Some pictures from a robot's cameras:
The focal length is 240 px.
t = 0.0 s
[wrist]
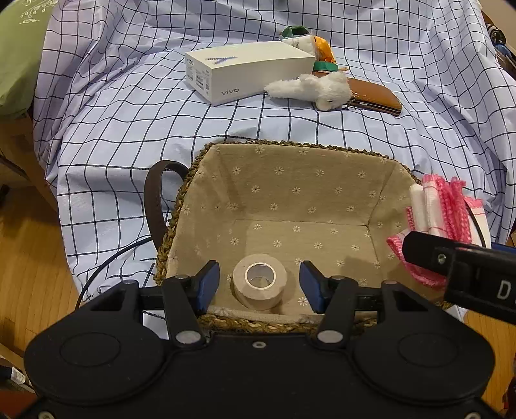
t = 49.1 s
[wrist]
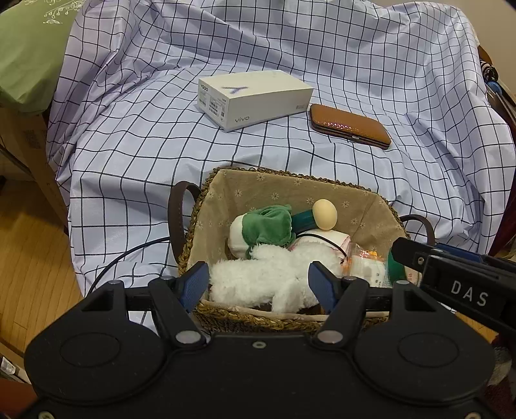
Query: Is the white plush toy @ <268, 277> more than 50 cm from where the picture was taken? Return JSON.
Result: {"value": false}
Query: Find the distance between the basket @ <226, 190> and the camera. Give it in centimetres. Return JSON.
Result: {"value_cm": 29.3}
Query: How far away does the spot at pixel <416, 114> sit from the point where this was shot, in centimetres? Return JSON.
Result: {"value_cm": 47.0}
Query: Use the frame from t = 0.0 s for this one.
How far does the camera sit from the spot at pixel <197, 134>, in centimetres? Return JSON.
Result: {"value_cm": 25.4}
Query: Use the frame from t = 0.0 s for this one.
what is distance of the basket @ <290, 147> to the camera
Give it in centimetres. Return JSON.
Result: {"value_cm": 25.2}
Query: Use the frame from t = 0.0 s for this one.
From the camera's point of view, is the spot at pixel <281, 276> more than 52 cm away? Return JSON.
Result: {"value": false}
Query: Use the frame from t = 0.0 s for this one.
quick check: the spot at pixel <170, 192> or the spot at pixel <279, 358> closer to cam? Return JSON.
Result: {"value": "spot at pixel <279, 358>"}
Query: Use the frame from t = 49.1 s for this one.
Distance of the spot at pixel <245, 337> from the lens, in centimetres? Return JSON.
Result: {"value_cm": 6.1}
